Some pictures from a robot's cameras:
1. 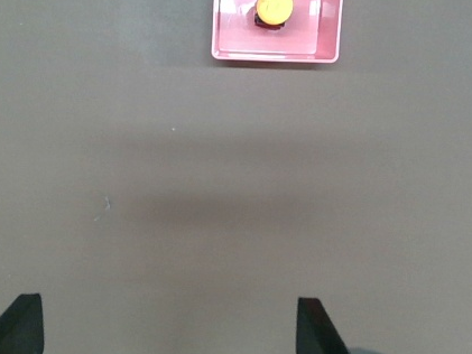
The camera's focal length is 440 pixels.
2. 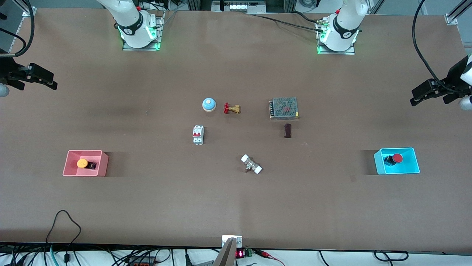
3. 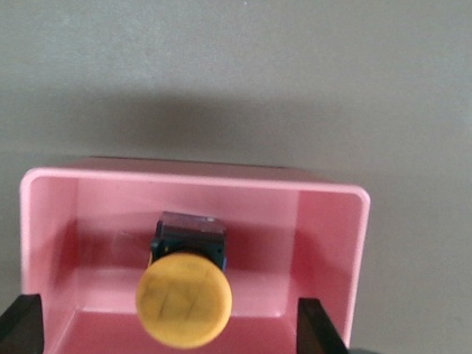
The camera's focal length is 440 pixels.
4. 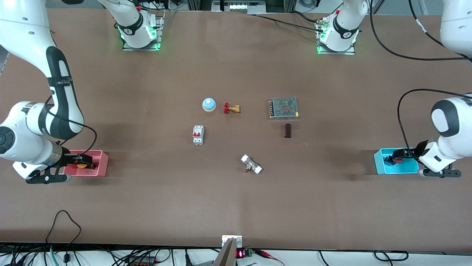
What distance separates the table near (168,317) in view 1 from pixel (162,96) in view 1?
A straight line from the table near (168,317) in view 1 to pixel (162,96) in view 1 would be 12.7 in long.
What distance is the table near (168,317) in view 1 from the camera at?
The scene depth at the table near (168,317) in view 1 is 25.3 in.
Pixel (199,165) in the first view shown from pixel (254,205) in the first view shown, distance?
The distance separating pixel (199,165) in the first view shown and pixel (254,205) in the first view shown is roughly 3.7 in.
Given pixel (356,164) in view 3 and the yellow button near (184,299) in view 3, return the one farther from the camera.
Of pixel (356,164) in view 3 and the yellow button near (184,299) in view 3, the one sitting further away is pixel (356,164) in view 3.
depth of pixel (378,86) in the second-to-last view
From the lens, pixel (378,86) in the second-to-last view is about 9.9 in away.
